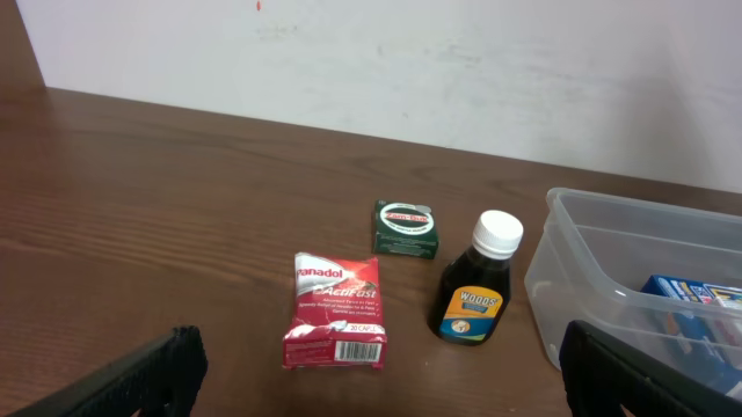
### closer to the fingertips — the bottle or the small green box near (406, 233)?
bottle

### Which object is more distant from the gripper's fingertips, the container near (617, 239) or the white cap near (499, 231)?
container

